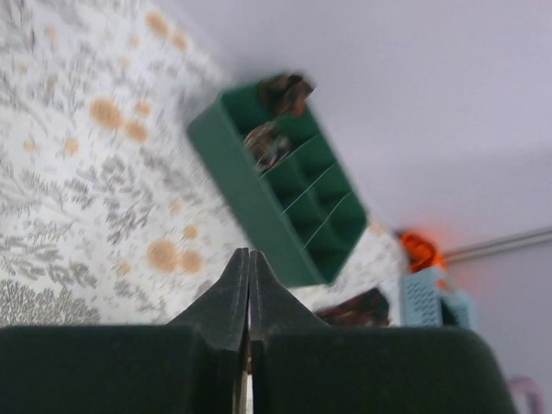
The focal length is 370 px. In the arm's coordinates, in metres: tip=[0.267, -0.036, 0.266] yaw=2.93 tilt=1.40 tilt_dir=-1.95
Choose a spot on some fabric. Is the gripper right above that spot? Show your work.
Fabric: at (63, 226)
Going straight down, the gripper lands at: (42, 329)
Error right in the image: about -0.004 m
Error up in the image: about 0.097 m
Image right, in the arm's axes = (cos(yaw), sin(yaw)) = (cos(2.93), sin(2.93)) = (-0.978, 0.210)
Image up, in the arm's axes = (-sin(yaw), cos(yaw)) = (-0.210, -0.978)
Move = error right * image right + error up * image up = -0.004 * (-0.978, 0.210) + 0.097 * (-0.210, -0.978) = (-0.016, -0.096) m
Goal = tip + move = (0.267, -0.036) + (-0.016, -0.096) = (0.251, -0.132) m
Length of the move = sqrt((-0.016)^2 + (-0.096)^2) = 0.097 m
Lined up (within 0.02 m)? 0.097 >= 0.02, so no
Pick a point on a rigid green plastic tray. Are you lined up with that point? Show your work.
Rigid green plastic tray: at (294, 202)
Going straight down, the gripper lands at: (42, 329)
Error right in the image: about 0.282 m
Error up in the image: about 0.206 m
Image right, in the arm's axes = (cos(yaw), sin(yaw)) = (cos(2.93), sin(2.93)) = (-0.978, 0.210)
Image up, in the arm's axes = (-sin(yaw), cos(yaw)) = (-0.210, -0.978)
Move = error right * image right + error up * image up = 0.282 * (-0.978, 0.210) + 0.206 * (-0.210, -0.978) = (-0.319, -0.142) m
Goal = tip + move = (0.267, -0.036) + (-0.319, -0.142) = (-0.052, -0.178) m
Length of the move = sqrt((-0.319)^2 + (-0.142)^2) = 0.349 m
Lined up (within 0.02 m)? 0.349 >= 0.02, so no
